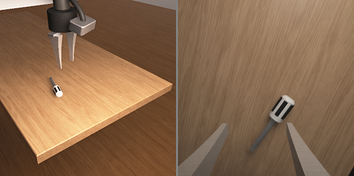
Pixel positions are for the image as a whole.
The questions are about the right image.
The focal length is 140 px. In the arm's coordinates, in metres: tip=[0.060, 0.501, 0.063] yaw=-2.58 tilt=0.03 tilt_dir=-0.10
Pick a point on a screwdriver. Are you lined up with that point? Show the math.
Screwdriver: at (275, 117)
Going straight down, the gripper lands at: (262, 97)
Offset right in the image: about 0.020 m
Offset up in the image: about -0.023 m
Image right, in the arm's axes = (cos(yaw), sin(yaw)) = (cos(-2.58), sin(-2.58)) = (-0.846, -0.533)
Image up, in the arm's axes = (-sin(yaw), cos(yaw)) = (0.533, -0.846)
Move = offset right * image right + offset up * image up = 0.020 * (-0.846, -0.533) + (-0.023) * (0.533, -0.846) = (-0.029, 0.009) m
Target = tip + move = (0.060, 0.501) + (-0.029, 0.009) = (0.031, 0.510) m
Distance to move = sqrt((-0.029)^2 + 0.009^2) = 0.030 m
Lined up (within 0.02 m)? 0.030 >= 0.02, so no
